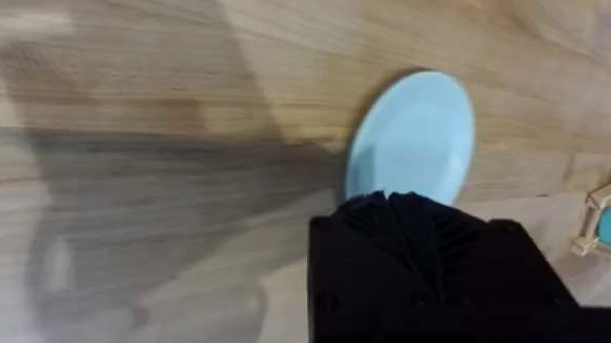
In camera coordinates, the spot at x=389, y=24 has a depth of 20.5cm.
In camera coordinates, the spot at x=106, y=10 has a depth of 13.0cm.
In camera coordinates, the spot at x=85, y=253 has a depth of 14.8cm.
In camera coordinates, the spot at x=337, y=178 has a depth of 21.6cm.
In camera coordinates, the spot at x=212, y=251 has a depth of 18.2cm.
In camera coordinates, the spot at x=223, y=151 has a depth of 17.0cm.
